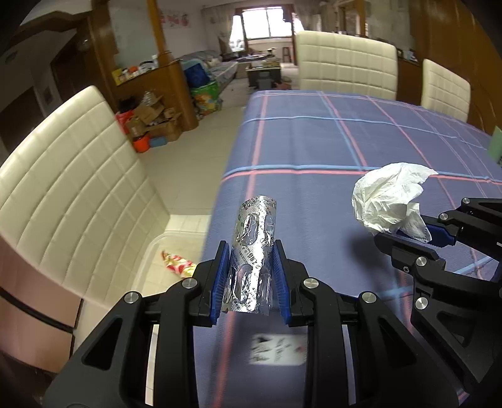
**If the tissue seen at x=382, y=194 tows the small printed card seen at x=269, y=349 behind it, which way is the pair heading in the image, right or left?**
Right

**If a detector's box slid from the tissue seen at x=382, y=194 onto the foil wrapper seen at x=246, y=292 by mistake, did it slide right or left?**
Left

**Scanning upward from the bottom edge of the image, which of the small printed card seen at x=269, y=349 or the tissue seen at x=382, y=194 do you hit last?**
The tissue

